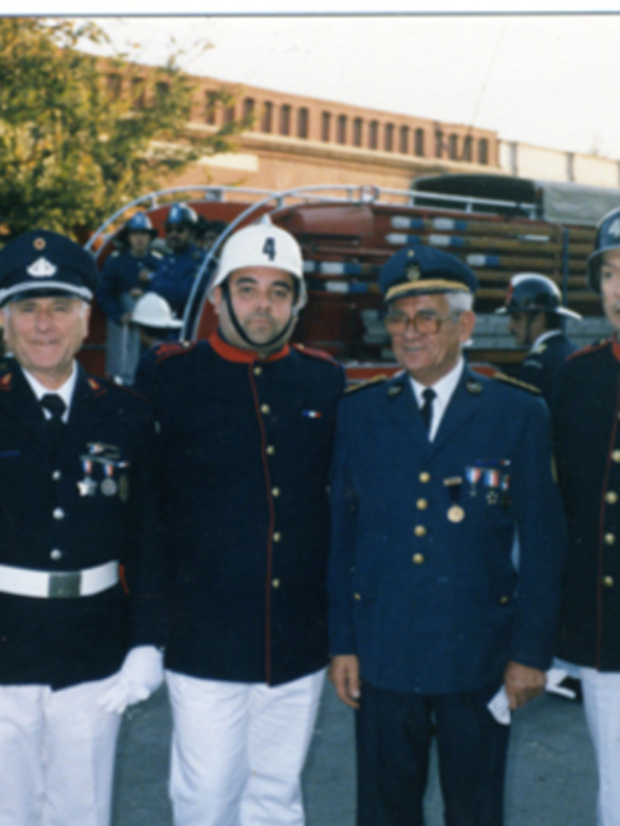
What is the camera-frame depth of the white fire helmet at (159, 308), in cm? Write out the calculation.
Opposite edges: (130, 320), (181, 320)
Physical size across the view ≈ 37.8 cm
Size in the image = 181 − 130 = 51 px
Focal length ≈ 1040 px
Distance = focal length × physical size / size in the image = 1040 × 37.8 / 51 = 770.8 cm
